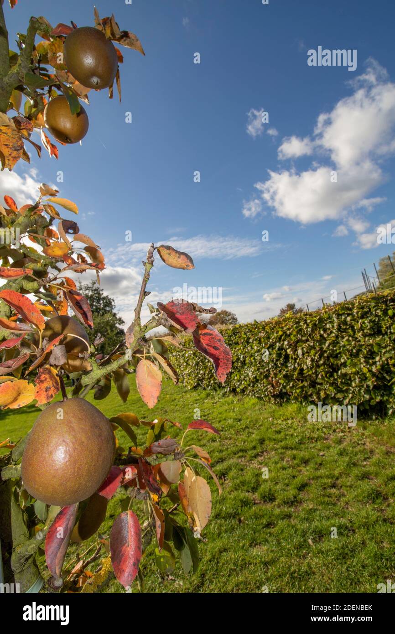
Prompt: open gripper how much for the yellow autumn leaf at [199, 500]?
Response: That'd be about 0.023 m.

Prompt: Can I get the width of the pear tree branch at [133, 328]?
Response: That'd be about 0.014 m.

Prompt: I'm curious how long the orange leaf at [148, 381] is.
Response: I make the orange leaf at [148, 381] about 0.044 m.

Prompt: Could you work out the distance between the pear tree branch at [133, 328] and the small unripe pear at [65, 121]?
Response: I get 0.318 m.

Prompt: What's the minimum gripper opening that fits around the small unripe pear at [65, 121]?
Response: I'd estimate 0.063 m.

